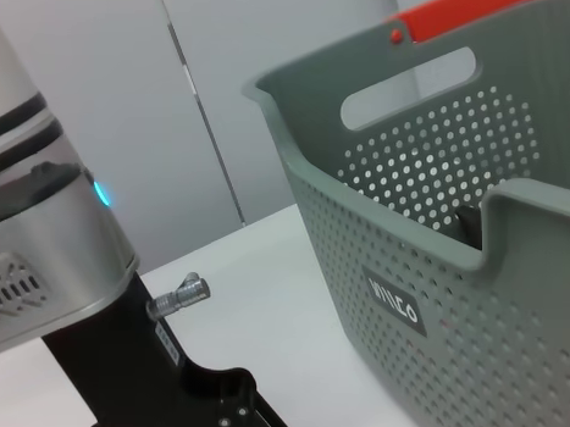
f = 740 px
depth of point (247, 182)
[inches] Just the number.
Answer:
32.8
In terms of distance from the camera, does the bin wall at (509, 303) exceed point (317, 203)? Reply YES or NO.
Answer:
NO
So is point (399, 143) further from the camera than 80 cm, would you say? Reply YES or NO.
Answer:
NO
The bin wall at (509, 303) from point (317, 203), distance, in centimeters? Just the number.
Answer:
16.8
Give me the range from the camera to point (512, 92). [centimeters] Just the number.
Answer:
54.0
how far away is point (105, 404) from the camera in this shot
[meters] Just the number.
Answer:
0.310
